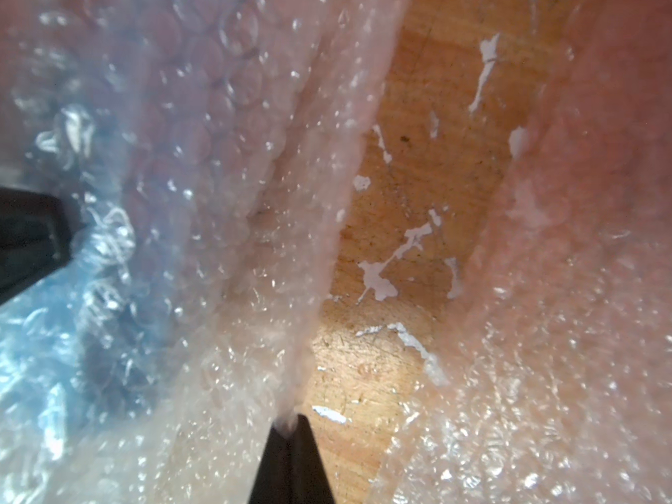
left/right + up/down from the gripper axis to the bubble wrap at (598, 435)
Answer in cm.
right by 11.2 cm and down by 2.6 cm

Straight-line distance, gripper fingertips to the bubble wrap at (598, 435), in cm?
approx. 11.6 cm

